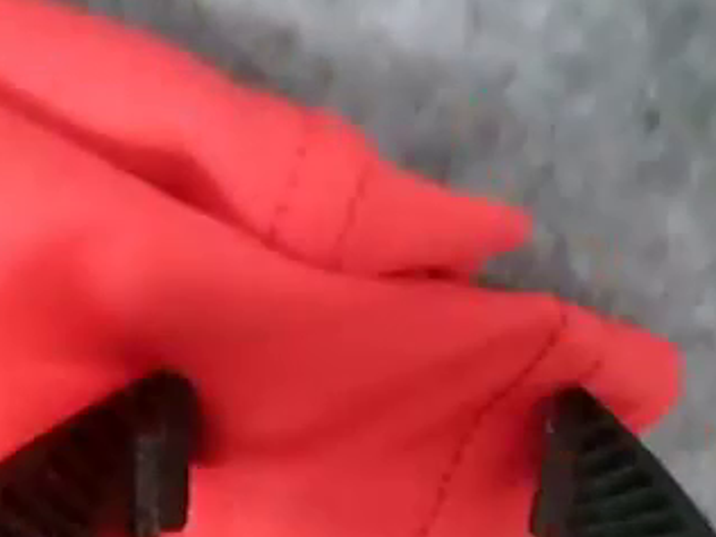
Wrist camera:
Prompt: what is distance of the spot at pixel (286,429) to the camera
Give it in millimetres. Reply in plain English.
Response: It's about 126 mm away.

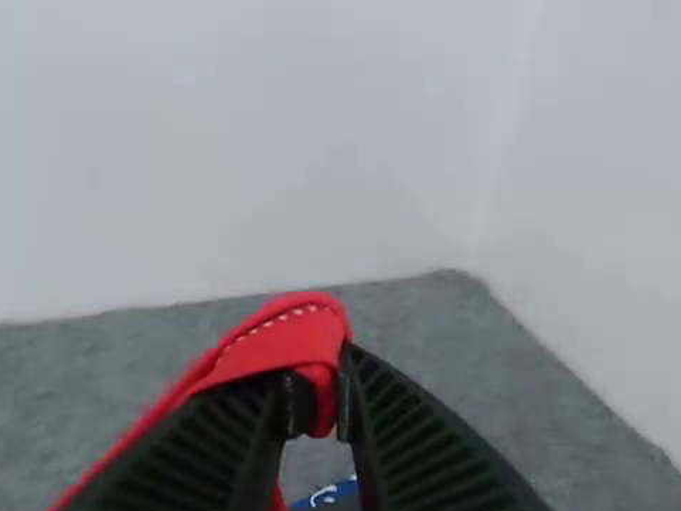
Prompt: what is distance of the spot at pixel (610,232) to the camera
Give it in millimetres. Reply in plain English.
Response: It's about 584 mm away.

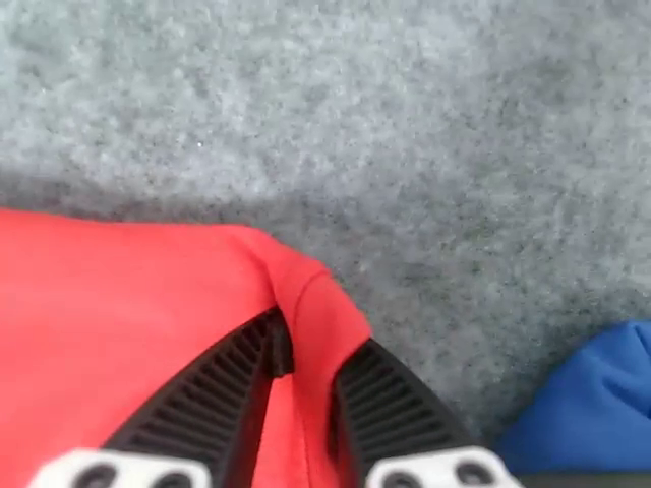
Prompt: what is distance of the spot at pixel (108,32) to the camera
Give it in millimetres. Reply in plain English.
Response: It's about 129 mm away.

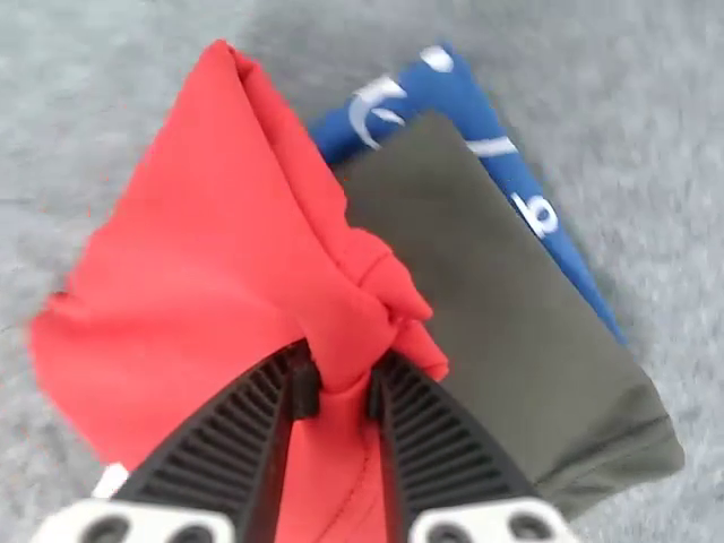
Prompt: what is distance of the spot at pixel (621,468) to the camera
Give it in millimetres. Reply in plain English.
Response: It's about 195 mm away.

